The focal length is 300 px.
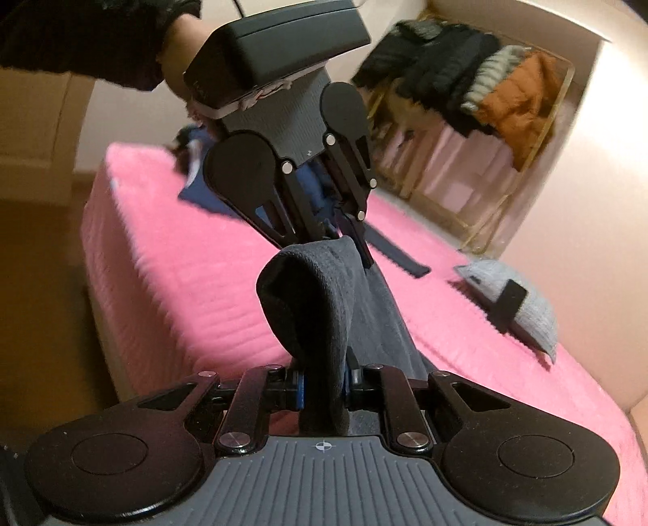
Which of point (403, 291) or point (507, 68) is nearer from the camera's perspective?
point (403, 291)

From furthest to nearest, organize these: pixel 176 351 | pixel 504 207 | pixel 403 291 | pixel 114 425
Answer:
1. pixel 504 207
2. pixel 403 291
3. pixel 176 351
4. pixel 114 425

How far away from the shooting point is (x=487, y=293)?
0.76 meters

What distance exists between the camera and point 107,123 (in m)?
1.15

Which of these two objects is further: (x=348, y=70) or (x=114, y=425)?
(x=348, y=70)

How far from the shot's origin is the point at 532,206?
1111 millimetres

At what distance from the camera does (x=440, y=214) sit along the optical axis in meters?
1.91

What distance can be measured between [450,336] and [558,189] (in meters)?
1.09

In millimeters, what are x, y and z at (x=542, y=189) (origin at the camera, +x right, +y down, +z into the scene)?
(1051, -405, 1063)

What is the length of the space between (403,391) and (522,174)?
5.683 feet

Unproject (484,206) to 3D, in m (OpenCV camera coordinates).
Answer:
(1.039, -0.437, 1.613)

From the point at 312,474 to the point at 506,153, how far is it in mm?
2052

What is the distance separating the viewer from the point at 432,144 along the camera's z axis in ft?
6.11

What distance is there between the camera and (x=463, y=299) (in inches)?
30.69

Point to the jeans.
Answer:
[324, 307]

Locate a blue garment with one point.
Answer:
(211, 194)

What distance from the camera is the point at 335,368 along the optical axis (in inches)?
3.98

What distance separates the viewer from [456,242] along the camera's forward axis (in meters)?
1.79

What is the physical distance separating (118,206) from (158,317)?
0.851 ft

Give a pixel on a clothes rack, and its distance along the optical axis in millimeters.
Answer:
[465,101], 1146 millimeters
